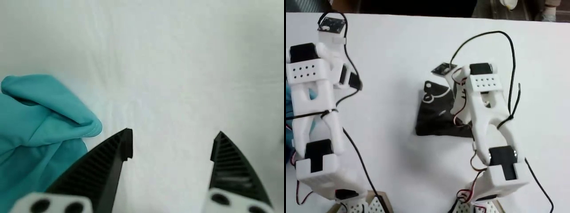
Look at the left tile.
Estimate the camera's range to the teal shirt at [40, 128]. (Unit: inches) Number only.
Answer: 7.5
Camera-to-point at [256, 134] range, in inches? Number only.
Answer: 9.2
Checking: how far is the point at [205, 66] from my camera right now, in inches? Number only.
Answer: 8.8
